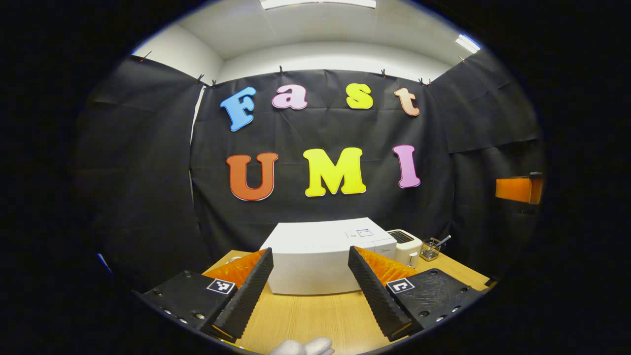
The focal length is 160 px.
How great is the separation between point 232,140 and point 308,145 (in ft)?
1.44

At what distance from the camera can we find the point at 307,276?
0.35m

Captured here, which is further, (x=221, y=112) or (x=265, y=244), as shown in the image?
(x=221, y=112)

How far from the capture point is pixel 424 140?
2.600 feet

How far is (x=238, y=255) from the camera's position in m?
0.65

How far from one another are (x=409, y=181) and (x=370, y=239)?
61.5 cm

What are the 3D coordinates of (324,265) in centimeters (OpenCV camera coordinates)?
(2.7, 24.8, 34.6)

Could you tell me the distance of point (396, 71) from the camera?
2.758 ft

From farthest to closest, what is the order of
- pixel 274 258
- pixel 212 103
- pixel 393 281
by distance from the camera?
pixel 212 103 → pixel 274 258 → pixel 393 281

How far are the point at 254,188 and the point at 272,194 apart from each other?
108 mm

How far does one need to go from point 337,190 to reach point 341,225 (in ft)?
1.03

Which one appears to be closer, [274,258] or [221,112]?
[274,258]

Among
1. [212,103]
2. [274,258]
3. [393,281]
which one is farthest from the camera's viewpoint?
[212,103]

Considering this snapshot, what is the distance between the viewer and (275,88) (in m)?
0.81

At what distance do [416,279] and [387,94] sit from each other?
115.0 cm

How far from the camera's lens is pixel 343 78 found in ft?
2.72

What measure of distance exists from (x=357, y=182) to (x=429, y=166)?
494mm

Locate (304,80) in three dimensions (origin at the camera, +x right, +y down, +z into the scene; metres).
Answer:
(-0.061, -0.724, 0.821)

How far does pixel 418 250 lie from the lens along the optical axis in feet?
1.32

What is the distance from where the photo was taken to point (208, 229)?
0.75 m

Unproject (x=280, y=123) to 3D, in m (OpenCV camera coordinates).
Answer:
(-0.188, -0.361, 0.811)

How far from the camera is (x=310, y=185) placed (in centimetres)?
81.5

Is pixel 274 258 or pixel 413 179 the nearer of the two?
pixel 274 258
